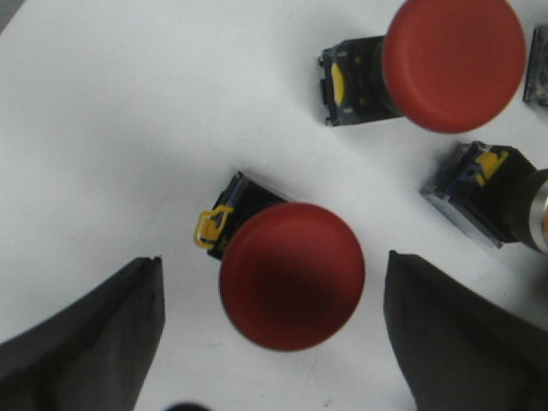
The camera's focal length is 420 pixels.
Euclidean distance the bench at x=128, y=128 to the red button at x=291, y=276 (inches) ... 4
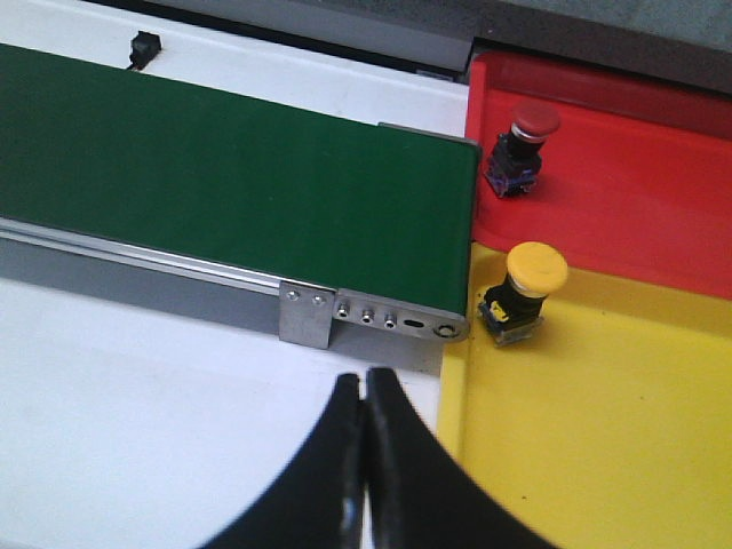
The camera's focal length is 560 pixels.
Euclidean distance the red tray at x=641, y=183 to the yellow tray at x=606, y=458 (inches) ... 11
